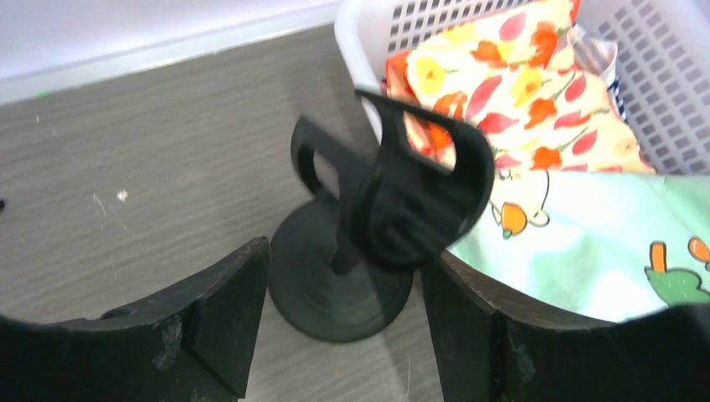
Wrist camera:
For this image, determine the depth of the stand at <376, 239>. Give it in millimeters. ~95 mm
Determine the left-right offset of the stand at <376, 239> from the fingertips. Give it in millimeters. 10 mm right
